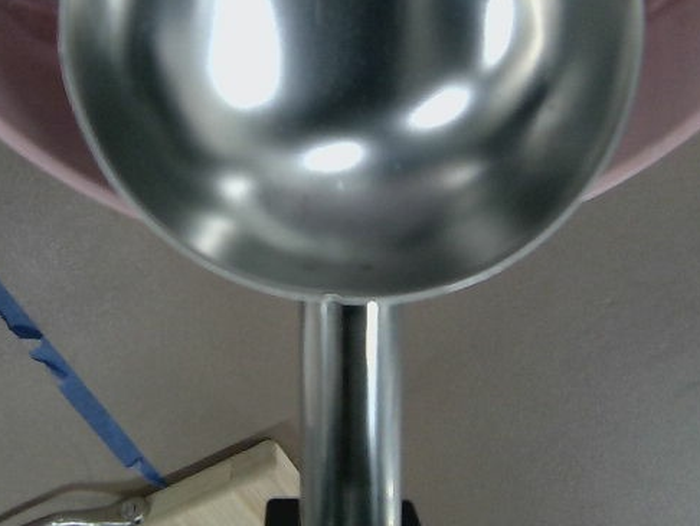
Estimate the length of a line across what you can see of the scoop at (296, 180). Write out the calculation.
Physical size ≈ 8.8 cm
Endpoints: (111, 180), (591, 180)
Size in the image = 591 − 111 = 480 px
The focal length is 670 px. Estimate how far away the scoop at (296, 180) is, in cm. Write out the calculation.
Distance from the camera = focal length × physical size ÷ size in the image = 670 × 8.8 ÷ 480 = 12.3 cm
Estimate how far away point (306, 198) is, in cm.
11.8
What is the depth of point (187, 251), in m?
0.118
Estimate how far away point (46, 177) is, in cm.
23.4
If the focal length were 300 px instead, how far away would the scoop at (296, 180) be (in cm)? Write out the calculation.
Distance from the camera = focal length × physical size ÷ size in the image = 300 × 8.8 ÷ 480 = 5.5 cm
